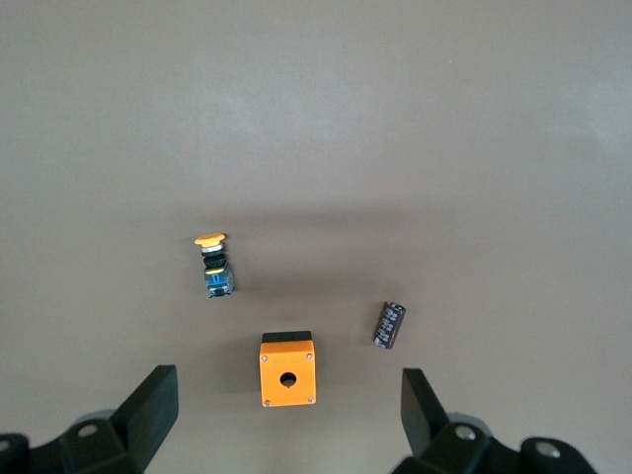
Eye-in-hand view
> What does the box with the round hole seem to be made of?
Hard plastic
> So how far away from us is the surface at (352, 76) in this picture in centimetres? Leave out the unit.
49.1
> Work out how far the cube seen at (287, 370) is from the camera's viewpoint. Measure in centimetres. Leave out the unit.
50.2
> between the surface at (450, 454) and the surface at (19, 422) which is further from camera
surface at (19, 422)
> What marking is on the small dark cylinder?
Pale printed lettering
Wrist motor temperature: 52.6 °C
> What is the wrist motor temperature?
52.6 °C
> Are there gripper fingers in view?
Yes, two black gripper fingers show at the bottom.
